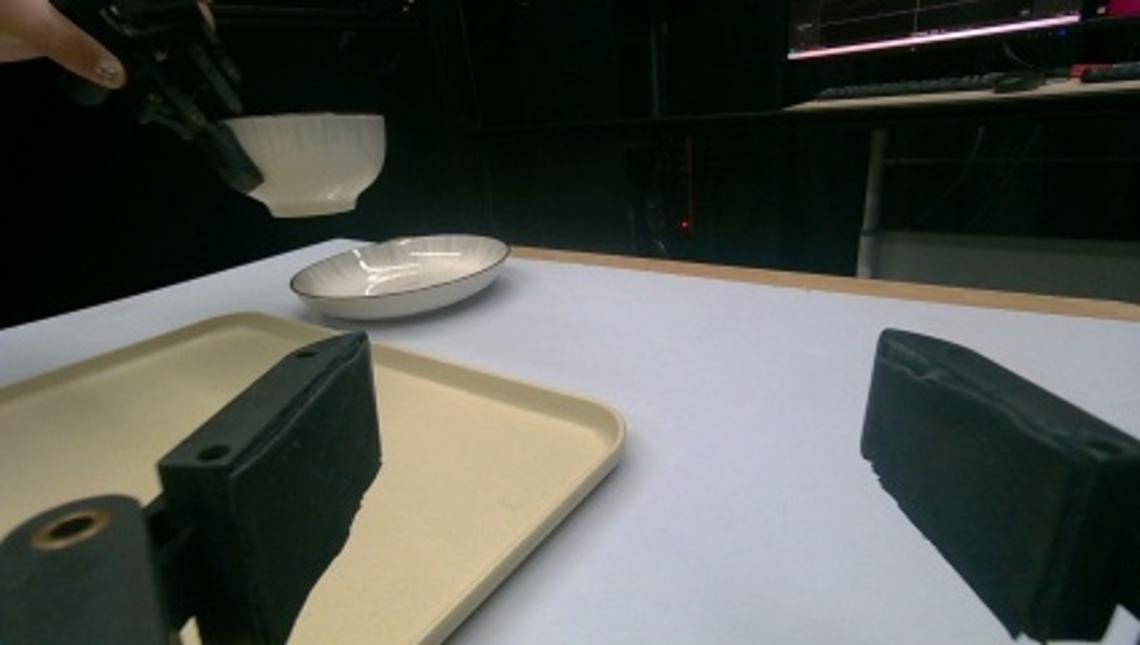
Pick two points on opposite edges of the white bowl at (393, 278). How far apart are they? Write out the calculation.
True span ≈ 16.7 cm
Edge pixels: (299, 298), (507, 256)
Span in the image = √((507 - 299)² + (298 - 256)²) = 212 px
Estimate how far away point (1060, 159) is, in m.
1.461
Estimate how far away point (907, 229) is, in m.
1.664
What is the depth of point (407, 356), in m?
0.352
